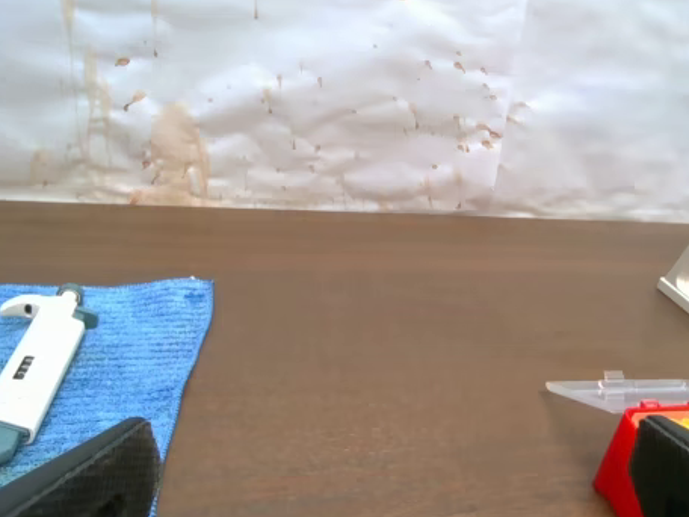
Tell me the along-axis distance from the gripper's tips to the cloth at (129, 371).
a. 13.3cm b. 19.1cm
b.
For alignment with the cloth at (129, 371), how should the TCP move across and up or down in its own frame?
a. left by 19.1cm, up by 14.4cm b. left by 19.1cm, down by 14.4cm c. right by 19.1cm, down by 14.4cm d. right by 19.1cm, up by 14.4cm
b.
